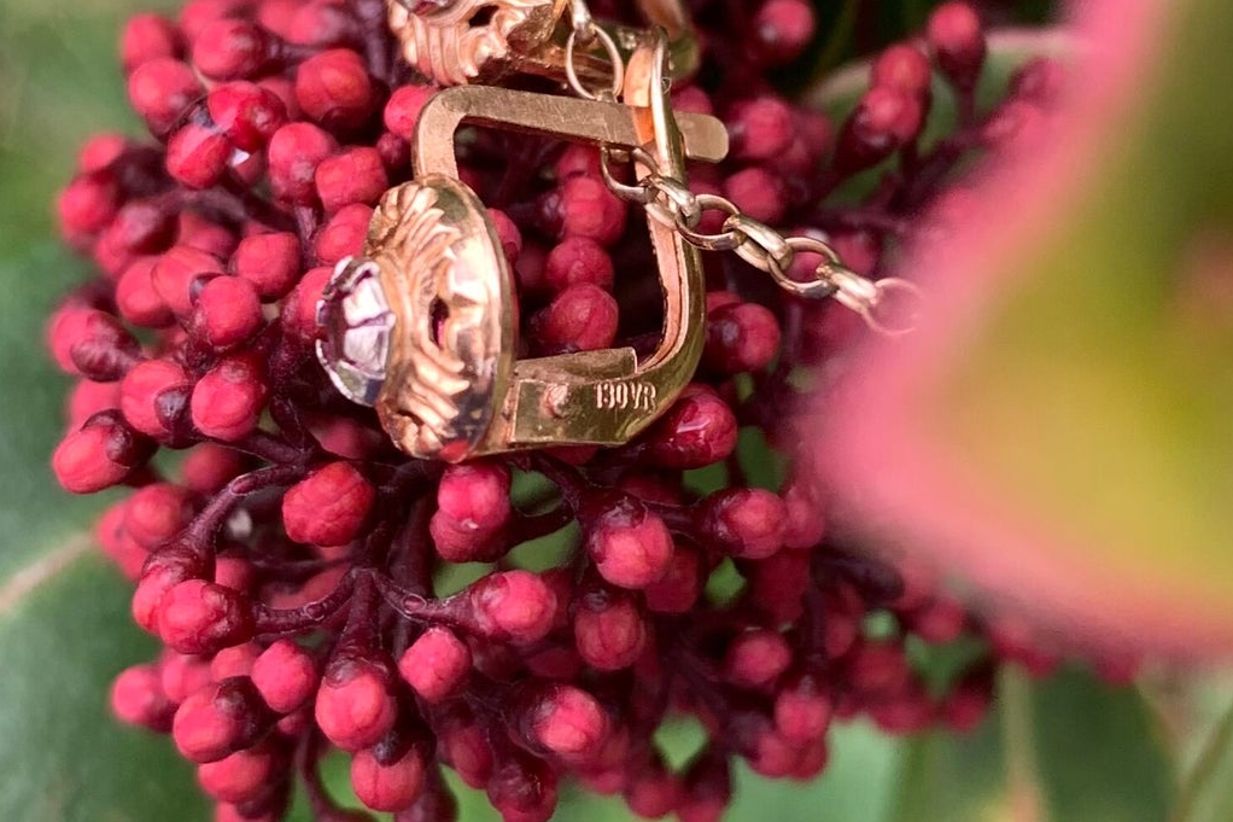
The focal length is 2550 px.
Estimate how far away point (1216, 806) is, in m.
0.102
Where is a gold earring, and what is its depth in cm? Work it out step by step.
Position in the image: (463, 286)
Edge pixels: (385, 426), (668, 63)
Span in pixels = √((668 - 385)² + (426 - 63)²) = 460 px
True span ≈ 1.4 cm
Depth = focal length · true span / span in pixels = 2550 · 1.4 / 460 = 7.8 cm
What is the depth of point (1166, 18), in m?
0.054
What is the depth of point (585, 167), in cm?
8.6
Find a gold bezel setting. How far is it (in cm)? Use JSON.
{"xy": [422, 319], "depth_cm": 7.8}
